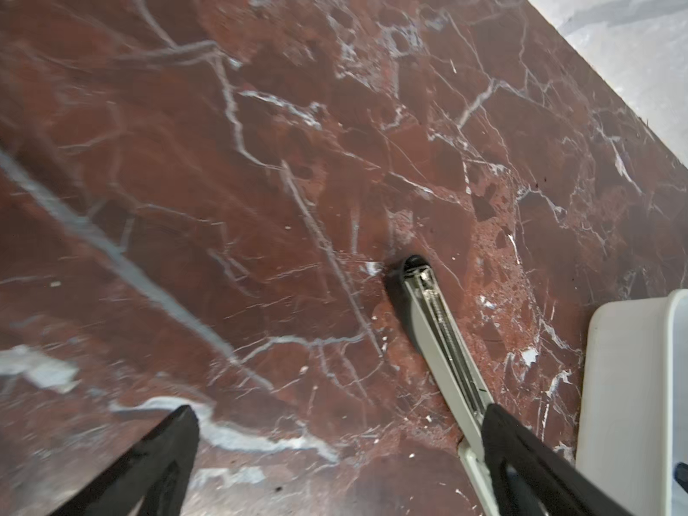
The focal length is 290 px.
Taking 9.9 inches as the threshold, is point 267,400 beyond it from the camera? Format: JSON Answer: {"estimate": false}
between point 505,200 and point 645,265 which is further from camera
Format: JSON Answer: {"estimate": "point 645,265"}
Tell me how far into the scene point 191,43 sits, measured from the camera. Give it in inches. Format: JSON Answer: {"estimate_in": 7.0}
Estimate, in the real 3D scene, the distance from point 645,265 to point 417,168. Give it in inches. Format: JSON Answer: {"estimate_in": 14.0}
